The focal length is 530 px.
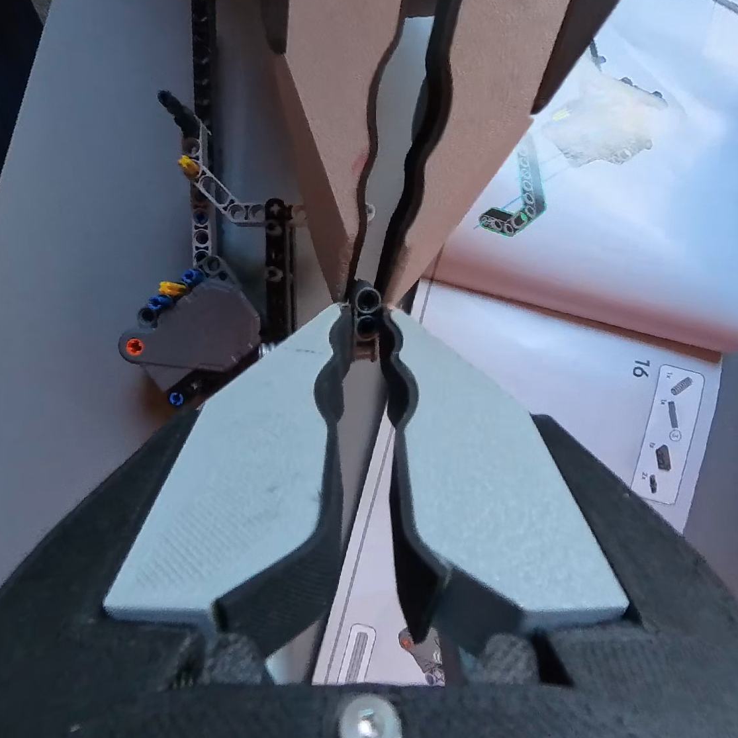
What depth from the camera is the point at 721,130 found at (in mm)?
225

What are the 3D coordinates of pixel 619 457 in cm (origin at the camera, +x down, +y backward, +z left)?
(3.6, -21.7, -10.1)

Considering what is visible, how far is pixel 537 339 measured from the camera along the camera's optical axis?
0.221 metres

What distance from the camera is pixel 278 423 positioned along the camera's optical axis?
9.3 cm

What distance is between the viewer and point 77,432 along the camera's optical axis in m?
0.226

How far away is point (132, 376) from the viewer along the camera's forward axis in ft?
0.746

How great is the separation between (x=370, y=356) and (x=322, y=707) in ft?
0.370

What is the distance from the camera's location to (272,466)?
8.4cm

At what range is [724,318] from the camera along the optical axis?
0.669 ft

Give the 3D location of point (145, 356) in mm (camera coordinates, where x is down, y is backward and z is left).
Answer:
(-5, -197, 83)

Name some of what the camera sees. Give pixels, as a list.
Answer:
- small black two-hole connector (366,310)

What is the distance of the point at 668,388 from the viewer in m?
0.218
